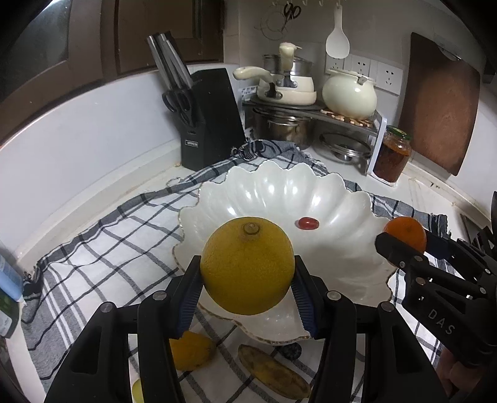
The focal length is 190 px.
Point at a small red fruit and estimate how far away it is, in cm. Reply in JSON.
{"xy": [308, 223], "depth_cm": 28.5}
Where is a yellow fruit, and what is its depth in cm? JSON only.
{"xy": [191, 350], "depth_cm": 14.5}
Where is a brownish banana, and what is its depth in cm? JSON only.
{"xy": [273, 372], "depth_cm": 13.3}
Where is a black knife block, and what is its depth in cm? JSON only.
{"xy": [211, 118], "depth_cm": 36.4}
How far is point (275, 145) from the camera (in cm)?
47.7
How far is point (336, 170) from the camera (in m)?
0.459
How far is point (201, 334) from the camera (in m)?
0.170
